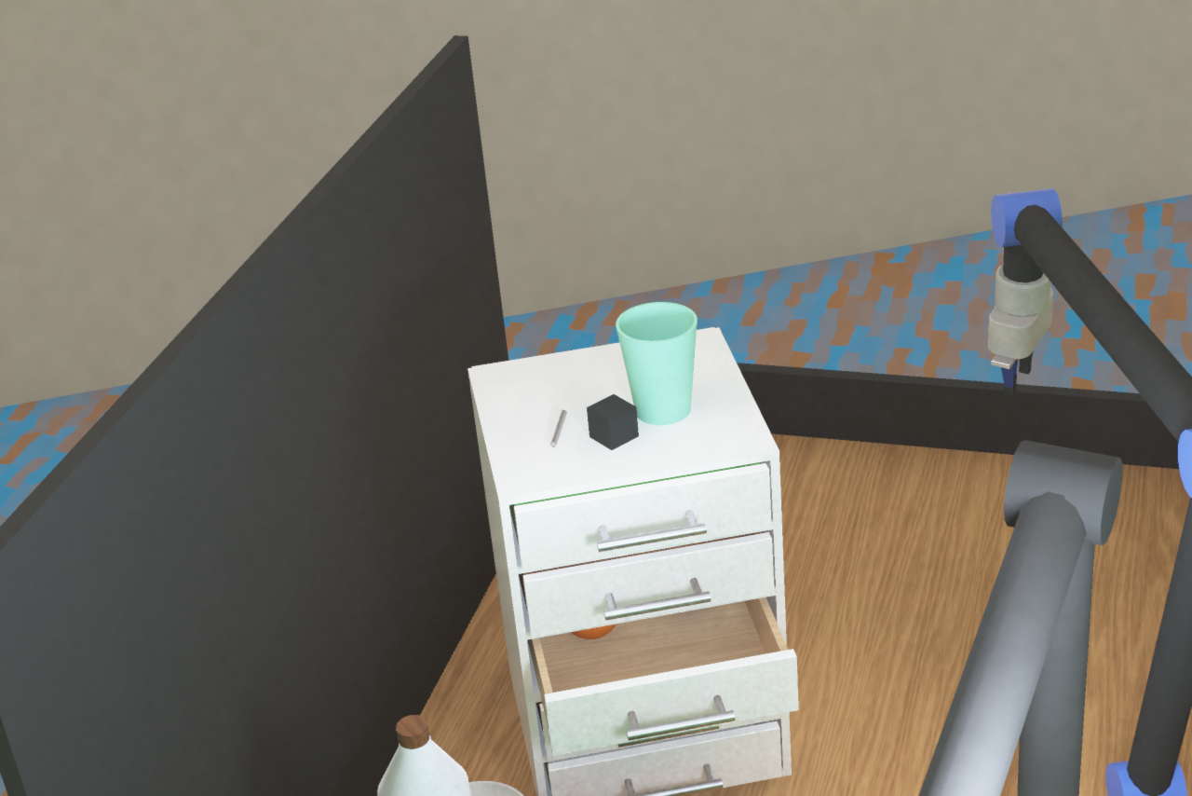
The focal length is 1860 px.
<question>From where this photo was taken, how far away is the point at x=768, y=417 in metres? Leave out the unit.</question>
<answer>2.67</answer>
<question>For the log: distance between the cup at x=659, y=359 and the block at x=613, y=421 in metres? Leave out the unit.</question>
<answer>0.08</answer>
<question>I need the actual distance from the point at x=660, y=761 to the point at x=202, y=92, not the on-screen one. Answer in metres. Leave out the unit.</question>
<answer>2.84</answer>
